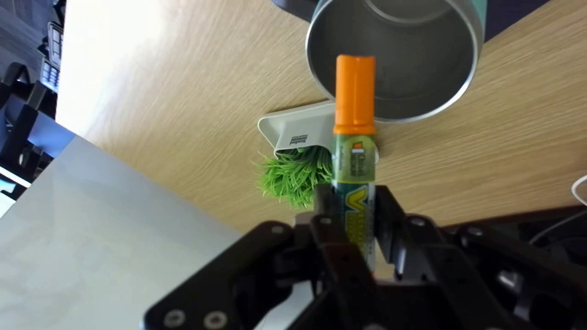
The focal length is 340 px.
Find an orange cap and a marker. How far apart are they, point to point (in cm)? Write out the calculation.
Orange cap: pixel (355, 67), depth ≈ 15.0 cm
Marker: pixel (353, 157), depth ≈ 15.0 cm
Offset in the image plane ≈ 4.0 cm
Depth offset = 15.0 − 15.0 = 0.0 cm
Distance = √(offset in the image plane² + depth offset²) = √(4.0² + 0.0²) = 4.0 cm
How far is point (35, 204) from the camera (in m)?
0.79
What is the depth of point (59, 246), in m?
0.78
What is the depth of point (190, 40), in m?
0.38
